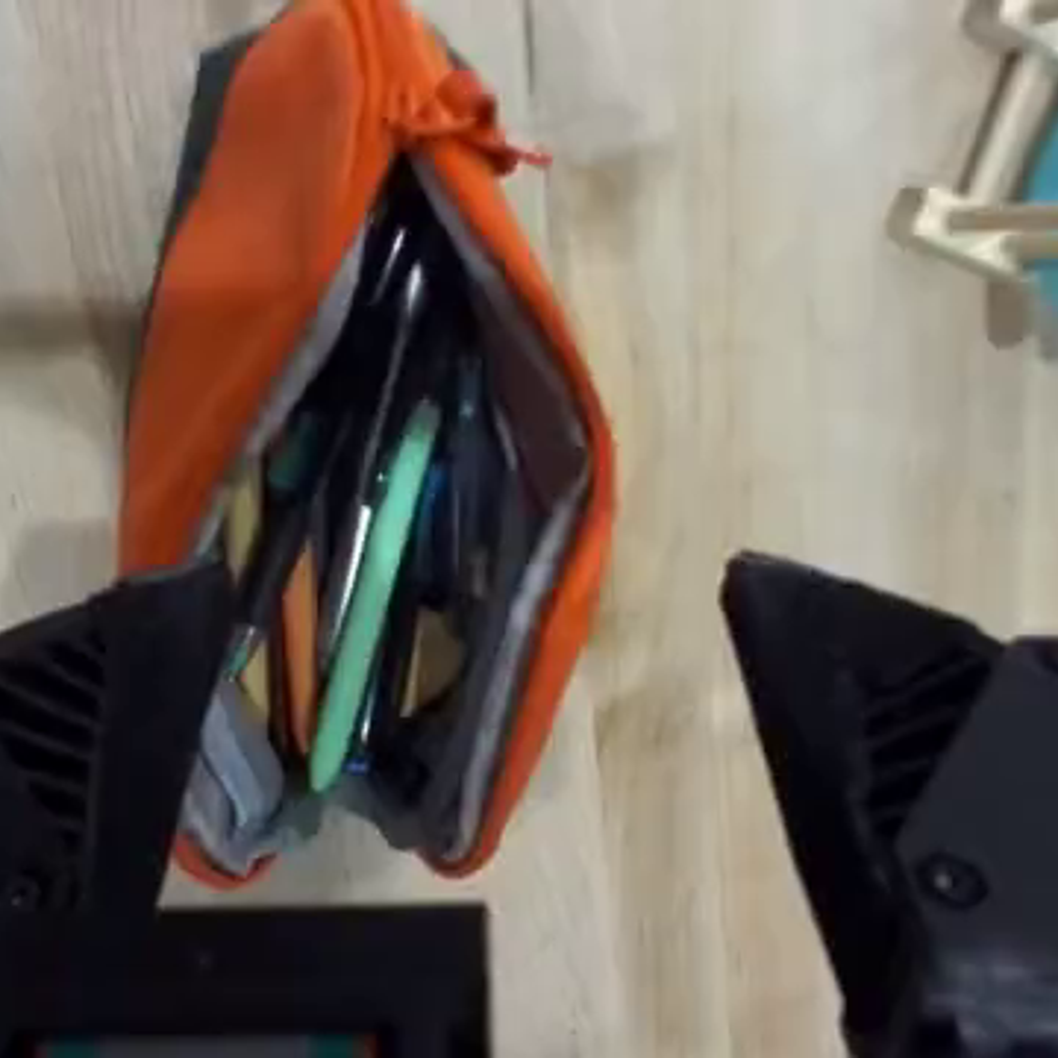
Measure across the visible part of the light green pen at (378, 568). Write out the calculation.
Real size ≈ 11.4 cm
Endpoints: (316, 788), (427, 401)
Size in the image = √((427 - 316)² + (788 - 401)²) = 403 px
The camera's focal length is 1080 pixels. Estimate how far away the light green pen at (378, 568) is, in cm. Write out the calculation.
Depth = focal length × real size / size in the image = 1080 × 11.4 / 403 = 30.6 cm
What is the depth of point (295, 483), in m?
0.286
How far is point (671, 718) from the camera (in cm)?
38.4
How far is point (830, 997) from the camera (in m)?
0.443
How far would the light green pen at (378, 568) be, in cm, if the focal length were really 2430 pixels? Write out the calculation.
Depth = focal length × real size / size in the image = 2430 × 11.4 / 403 = 68.7 cm
